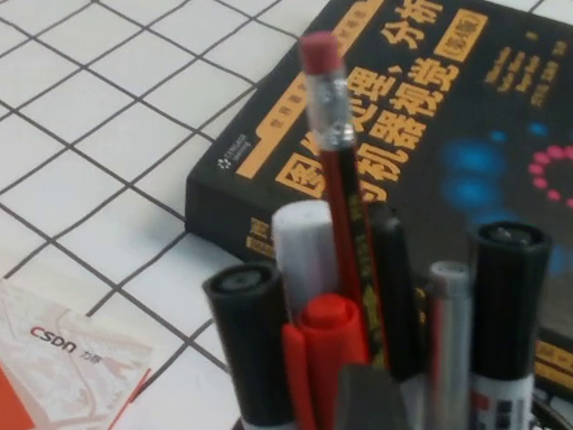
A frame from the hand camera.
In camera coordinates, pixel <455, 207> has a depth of 12.4 in.
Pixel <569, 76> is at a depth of 14.9 in.
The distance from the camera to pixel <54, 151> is 14.6 in.
